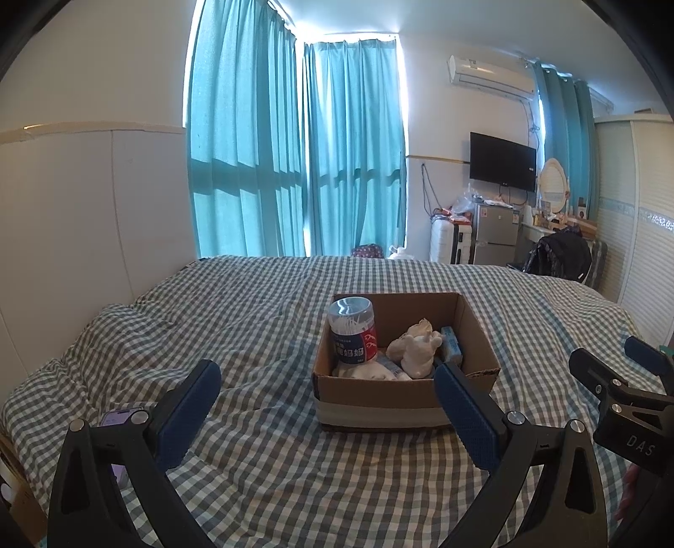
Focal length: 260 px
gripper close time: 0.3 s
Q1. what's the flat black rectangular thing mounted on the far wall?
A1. it looks like a tv screen.

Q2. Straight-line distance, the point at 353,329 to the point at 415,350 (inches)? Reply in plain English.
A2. 3.8 in

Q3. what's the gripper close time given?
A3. 0.3 s

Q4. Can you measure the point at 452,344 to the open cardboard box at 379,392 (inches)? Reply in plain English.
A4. Straight line: 7.0 in.

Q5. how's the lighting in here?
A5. daylight comes in around the curtains, leaving the room softly lit with bright spots at the windows.

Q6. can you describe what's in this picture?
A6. a bedroom seen from behind black gripper jaws, with an open cardboard box of assorted items sitting on a checkered bedspread and curtained windows in the background.

